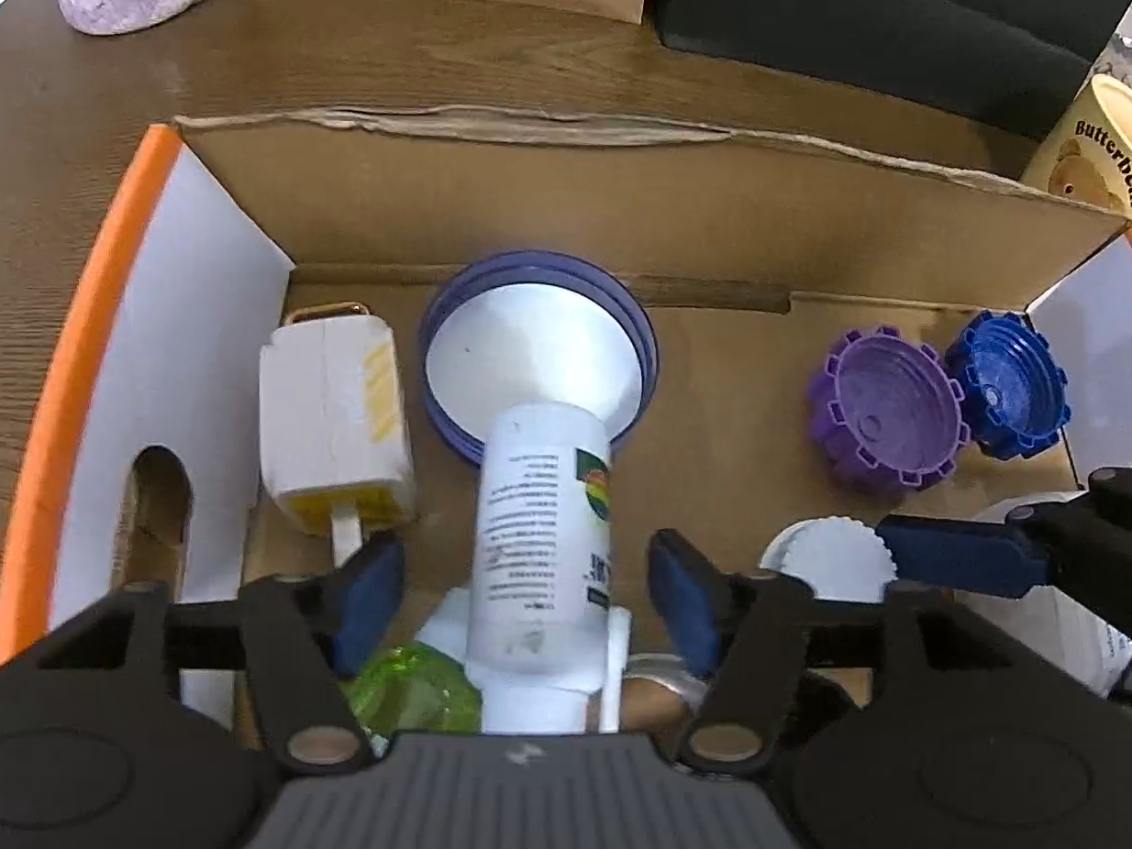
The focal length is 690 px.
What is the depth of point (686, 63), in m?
0.297
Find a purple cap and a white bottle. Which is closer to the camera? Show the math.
Purple cap: pixel (890, 429), depth ≈ 19.1 cm
White bottle: pixel (538, 574), depth ≈ 12.7 cm
Comparison: 12.7 < 19.1
Closer to the camera: white bottle
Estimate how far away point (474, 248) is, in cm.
20.8
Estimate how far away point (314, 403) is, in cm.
15.1
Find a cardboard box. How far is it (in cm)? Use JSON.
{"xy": [227, 222], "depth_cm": 17.6}
